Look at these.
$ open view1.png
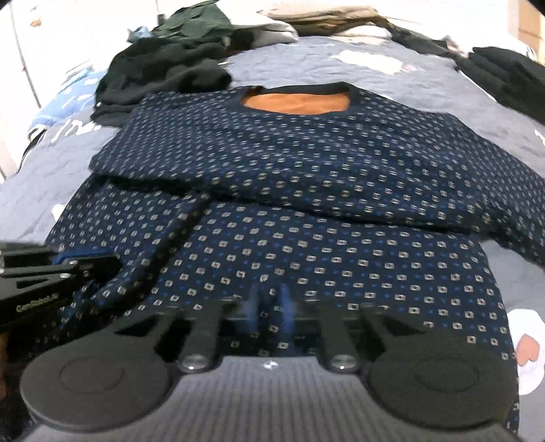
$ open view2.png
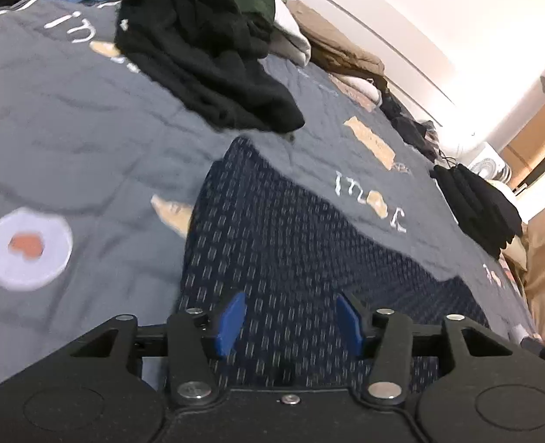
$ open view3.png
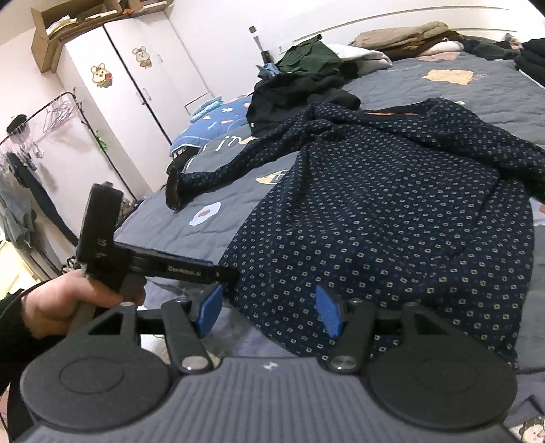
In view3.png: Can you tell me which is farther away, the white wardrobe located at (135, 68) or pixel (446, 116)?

The white wardrobe located at (135, 68)

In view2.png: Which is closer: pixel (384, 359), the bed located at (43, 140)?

Pixel (384, 359)

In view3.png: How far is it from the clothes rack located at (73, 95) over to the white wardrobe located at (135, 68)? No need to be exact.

24 inches

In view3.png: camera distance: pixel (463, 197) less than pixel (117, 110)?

Yep

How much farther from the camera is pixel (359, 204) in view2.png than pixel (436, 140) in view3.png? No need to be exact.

9 inches

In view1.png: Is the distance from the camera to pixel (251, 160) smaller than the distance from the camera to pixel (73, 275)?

Nope

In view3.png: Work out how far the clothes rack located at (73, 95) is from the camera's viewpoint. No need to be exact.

56 inches

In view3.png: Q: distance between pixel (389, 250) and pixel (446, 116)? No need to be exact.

10 inches

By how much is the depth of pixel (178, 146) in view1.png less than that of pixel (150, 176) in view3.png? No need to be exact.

67 inches

